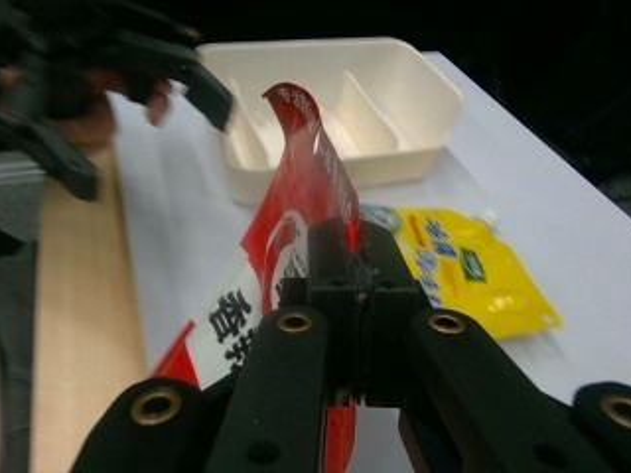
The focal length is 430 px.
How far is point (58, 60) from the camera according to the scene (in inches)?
8.86

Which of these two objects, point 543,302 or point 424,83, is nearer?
point 543,302

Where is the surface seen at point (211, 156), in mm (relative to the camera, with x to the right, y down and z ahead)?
(-107, -82, 438)

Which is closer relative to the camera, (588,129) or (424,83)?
(424,83)

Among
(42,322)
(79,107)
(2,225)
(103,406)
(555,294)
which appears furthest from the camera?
(2,225)

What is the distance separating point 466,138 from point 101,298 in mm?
436

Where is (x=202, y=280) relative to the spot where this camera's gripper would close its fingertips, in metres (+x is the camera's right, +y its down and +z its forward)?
(-0.095, 0.027, 0.223)

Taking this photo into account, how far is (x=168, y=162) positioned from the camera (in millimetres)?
423

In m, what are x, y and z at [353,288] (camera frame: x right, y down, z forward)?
(0.007, 0.010, 0.079)

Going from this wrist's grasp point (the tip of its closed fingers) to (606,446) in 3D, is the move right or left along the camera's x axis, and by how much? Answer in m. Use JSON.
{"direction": "right", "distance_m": 0.029}

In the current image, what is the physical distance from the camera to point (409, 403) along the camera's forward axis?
7.7cm

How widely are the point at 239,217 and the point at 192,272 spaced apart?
71 mm

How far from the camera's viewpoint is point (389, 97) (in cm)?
50.0

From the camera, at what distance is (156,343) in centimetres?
29.6

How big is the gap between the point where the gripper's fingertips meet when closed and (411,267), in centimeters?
24.4

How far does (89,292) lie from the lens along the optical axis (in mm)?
332

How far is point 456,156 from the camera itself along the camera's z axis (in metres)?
0.50

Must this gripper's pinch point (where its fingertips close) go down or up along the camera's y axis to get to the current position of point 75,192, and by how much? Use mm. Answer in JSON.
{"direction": "up", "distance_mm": 29}

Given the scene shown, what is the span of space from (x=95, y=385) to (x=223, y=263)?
12.7cm

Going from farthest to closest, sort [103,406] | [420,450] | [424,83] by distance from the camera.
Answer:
[424,83] → [103,406] → [420,450]

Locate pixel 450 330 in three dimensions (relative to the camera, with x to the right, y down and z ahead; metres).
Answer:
(0.022, 0.016, 0.071)

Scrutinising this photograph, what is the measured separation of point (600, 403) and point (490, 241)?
1.172ft

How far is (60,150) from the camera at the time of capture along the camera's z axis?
0.20 m

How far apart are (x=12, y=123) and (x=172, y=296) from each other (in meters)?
0.16

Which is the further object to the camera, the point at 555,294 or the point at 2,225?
the point at 2,225

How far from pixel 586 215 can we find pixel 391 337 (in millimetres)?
467

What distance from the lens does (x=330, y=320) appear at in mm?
80
